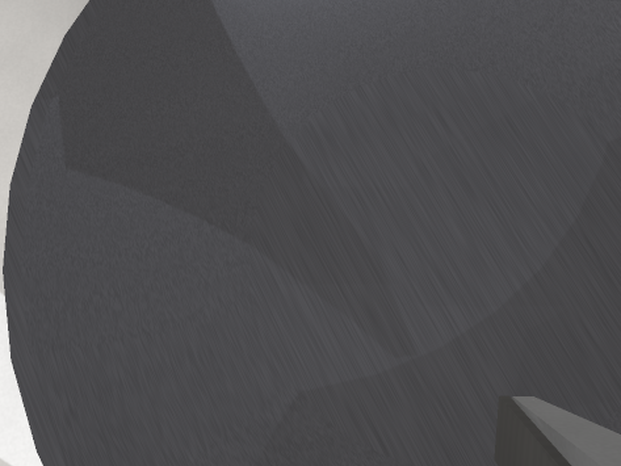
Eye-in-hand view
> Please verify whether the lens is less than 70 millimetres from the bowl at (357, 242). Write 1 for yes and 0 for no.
0
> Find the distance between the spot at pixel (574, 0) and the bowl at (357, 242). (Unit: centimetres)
~7.7 centimetres
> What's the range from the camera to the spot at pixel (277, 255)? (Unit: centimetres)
~12.7 centimetres
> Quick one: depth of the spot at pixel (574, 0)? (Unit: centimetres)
~13.4 centimetres
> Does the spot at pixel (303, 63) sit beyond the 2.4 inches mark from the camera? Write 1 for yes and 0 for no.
1
